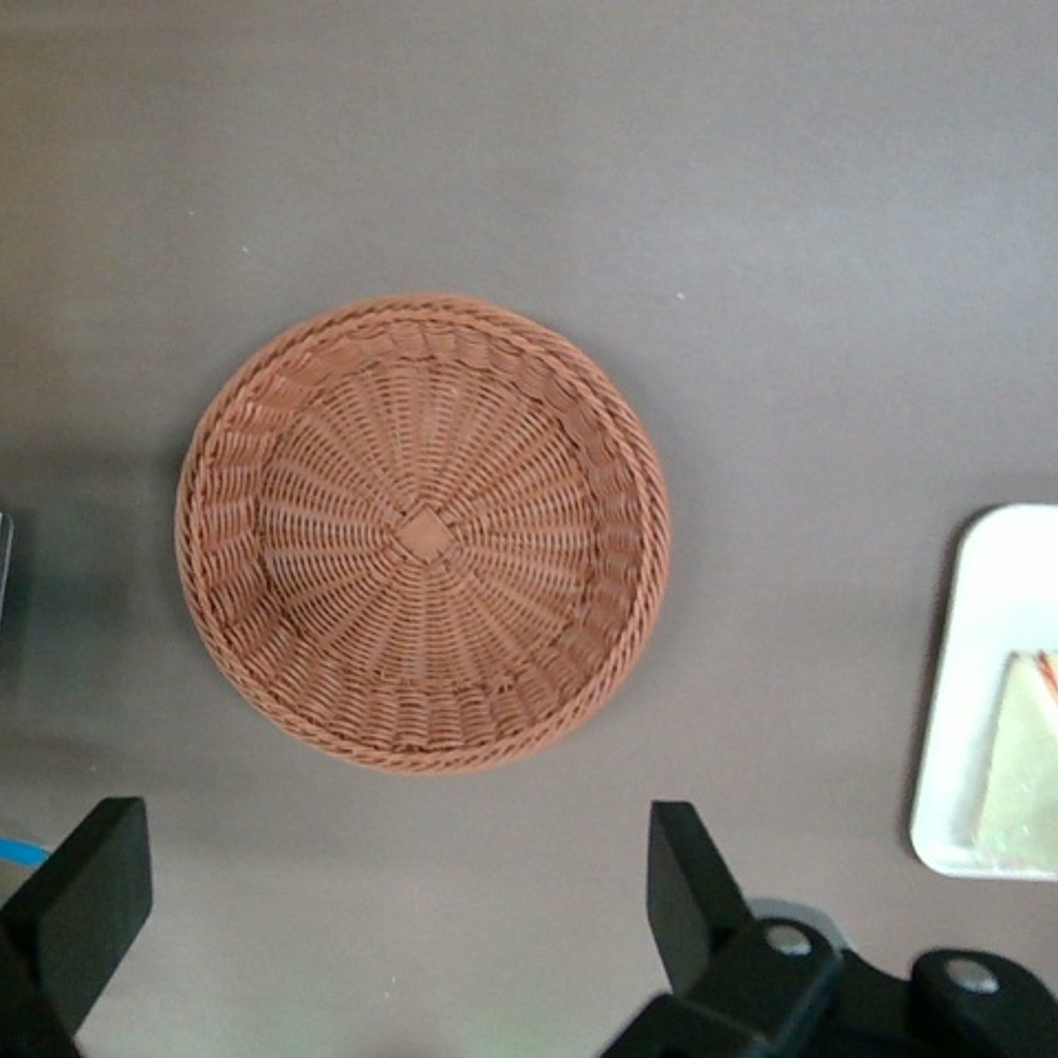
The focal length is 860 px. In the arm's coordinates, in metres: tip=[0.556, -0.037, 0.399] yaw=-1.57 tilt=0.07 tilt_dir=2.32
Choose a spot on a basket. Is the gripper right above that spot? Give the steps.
Basket: pixel (422, 538)
Spot straight below the gripper: (476, 494)
Error right in the image ~ -0.035 m
Error up in the image ~ -0.029 m
Image right, in the arm's axes = (cos(yaw), sin(yaw)) = (cos(-1.57), sin(-1.57)) = (0.001, -1.000)
Image up, in the arm's axes = (-sin(yaw), cos(yaw)) = (1.000, 0.001)
Move = error right * image right + error up * image up = -0.035 * (0.001, -1.000) + (-0.029) * (1.000, 0.001) = (-0.029, 0.035) m
New position = tip + move = (0.556, -0.037) + (-0.029, 0.035) = (0.527, -0.002) m
Length of the move = sqrt((-0.029)**2 + 0.035**2) = 0.045 m
Lined up (within 0.02 m)? 0.045 >= 0.02, so no
